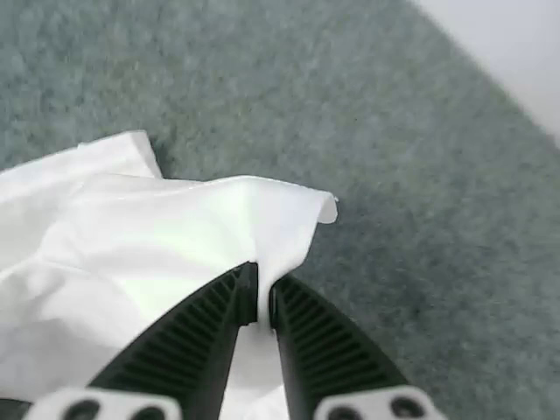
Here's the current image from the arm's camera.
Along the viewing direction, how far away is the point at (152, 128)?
Approximately 10.6 in
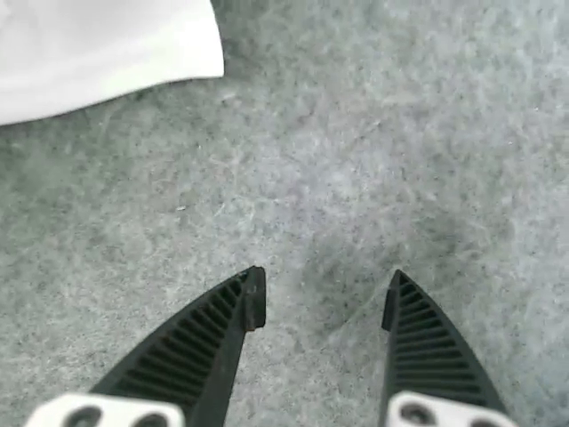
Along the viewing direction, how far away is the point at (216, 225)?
Approximately 6.7 in
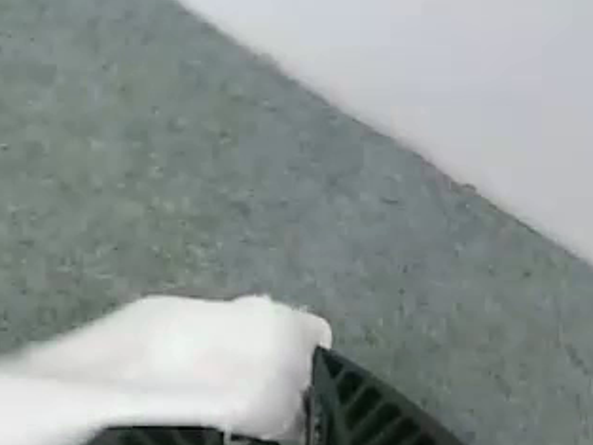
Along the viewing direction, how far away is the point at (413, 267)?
Approximately 18.7 in
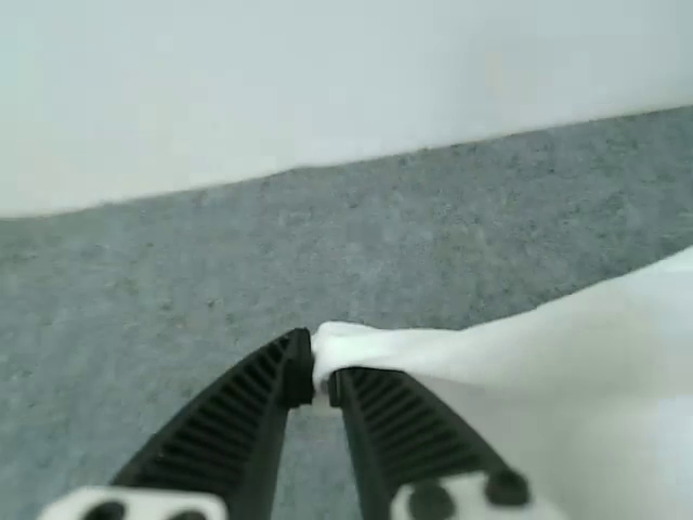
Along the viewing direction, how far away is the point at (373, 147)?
Approximately 16.3 in
